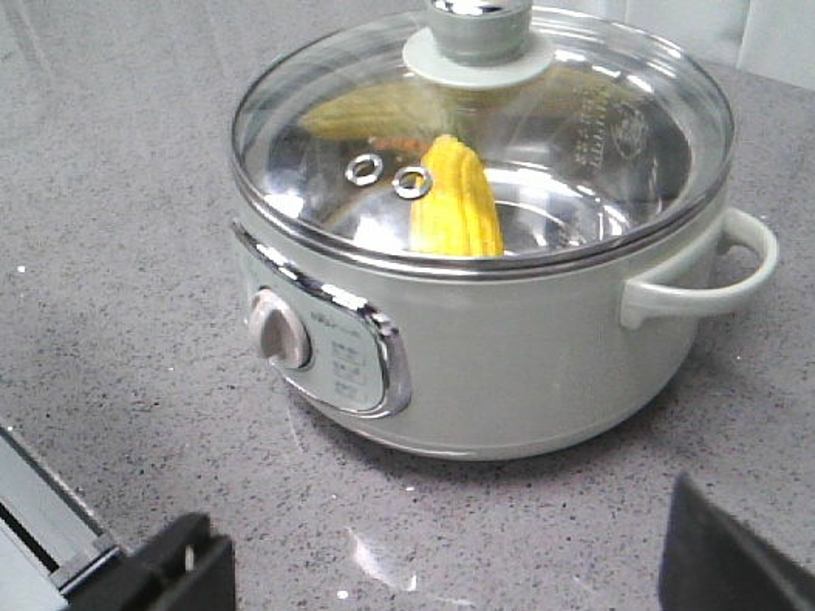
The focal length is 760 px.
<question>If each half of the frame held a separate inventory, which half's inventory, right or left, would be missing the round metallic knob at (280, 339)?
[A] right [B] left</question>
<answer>[A] right</answer>
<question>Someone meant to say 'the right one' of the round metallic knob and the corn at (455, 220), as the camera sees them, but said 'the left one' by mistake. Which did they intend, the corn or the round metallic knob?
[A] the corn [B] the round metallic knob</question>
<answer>[A] the corn</answer>
